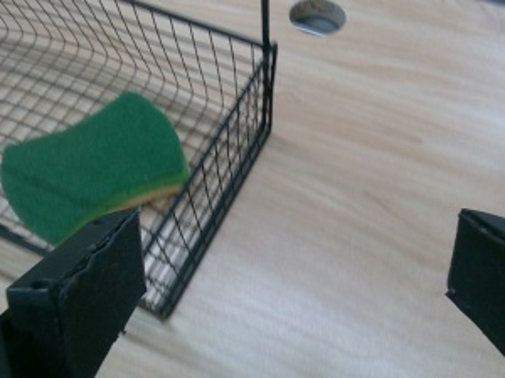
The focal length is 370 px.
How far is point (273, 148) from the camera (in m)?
0.253
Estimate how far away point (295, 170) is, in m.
0.245
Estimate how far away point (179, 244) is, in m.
0.219
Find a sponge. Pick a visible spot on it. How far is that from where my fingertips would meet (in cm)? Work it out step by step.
Where the fingertips would meet: at (294, 222), depth ≈ 11.2 cm
Sponge: at (90, 172), depth ≈ 23.6 cm
Ahead = object depth − fingertip depth = 23.6 − 11.2 = 12.4 cm
Right of the fingertips ≈ -12.2 cm
Down from the fingertips ≈ -2.5 cm
Distance = √(ahead² + right² + down²) = √(12.4² + (-12.2)² + (-2.5)²) = 17.6 cm
